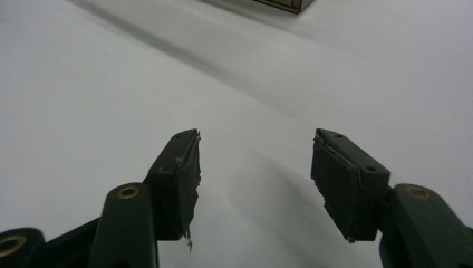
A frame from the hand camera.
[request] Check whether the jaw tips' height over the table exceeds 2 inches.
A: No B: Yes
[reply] A
